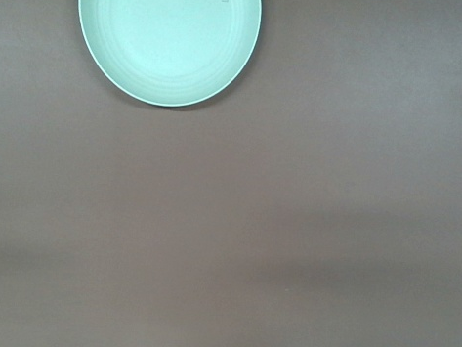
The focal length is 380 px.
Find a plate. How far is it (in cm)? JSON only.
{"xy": [172, 45], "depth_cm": 49.5}
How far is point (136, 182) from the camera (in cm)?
54.7
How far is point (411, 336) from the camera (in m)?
0.625
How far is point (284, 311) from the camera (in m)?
0.608
